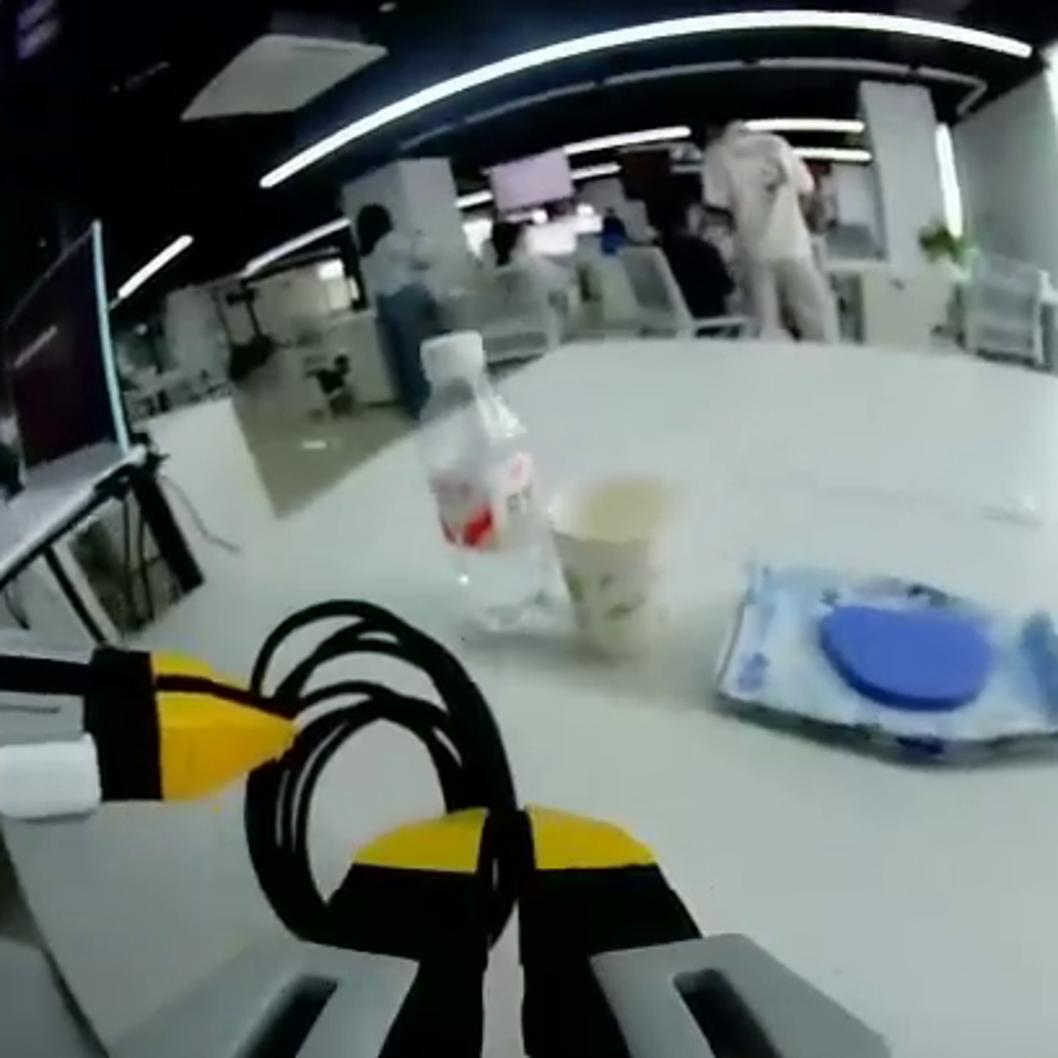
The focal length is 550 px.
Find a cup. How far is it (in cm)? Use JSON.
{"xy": [608, 519], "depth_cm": 27.5}
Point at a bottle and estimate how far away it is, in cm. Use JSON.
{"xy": [481, 473], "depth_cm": 28.3}
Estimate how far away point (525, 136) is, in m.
4.24
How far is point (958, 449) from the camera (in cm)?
40.8
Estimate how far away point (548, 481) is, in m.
0.52
